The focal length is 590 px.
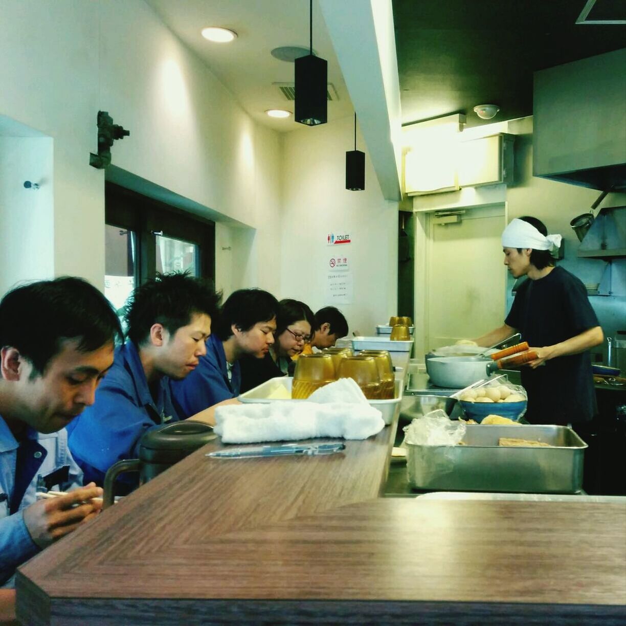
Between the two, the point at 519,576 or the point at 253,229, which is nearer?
the point at 519,576

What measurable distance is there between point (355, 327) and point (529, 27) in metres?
3.39

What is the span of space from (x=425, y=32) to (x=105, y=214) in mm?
1896

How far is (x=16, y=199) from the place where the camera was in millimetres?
2480

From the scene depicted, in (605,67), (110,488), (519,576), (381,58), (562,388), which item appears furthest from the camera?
(605,67)

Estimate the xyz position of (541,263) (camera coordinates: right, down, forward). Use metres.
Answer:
(1.11, -0.24, 2.88)

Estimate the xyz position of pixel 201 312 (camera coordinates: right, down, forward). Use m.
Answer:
(-0.37, 0.00, 1.96)

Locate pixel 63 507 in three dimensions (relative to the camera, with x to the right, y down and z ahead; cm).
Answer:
(-45, 35, 107)

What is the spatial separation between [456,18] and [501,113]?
2.05 m

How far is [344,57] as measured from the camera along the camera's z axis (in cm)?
218

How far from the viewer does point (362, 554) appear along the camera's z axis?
567 millimetres

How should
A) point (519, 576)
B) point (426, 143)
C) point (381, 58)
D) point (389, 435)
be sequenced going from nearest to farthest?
1. point (519, 576)
2. point (389, 435)
3. point (381, 58)
4. point (426, 143)

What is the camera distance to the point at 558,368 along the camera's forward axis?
274 centimetres

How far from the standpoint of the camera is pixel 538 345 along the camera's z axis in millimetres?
2896

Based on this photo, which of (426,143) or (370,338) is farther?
(426,143)

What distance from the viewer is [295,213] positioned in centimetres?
618

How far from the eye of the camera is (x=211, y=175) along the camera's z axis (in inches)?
174

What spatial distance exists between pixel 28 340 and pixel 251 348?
1486 mm

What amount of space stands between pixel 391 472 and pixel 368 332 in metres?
4.54

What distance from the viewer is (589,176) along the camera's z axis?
3865mm

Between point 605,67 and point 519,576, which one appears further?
point 605,67

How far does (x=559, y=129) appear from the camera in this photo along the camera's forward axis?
3.71 m

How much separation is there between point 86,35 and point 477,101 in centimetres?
266
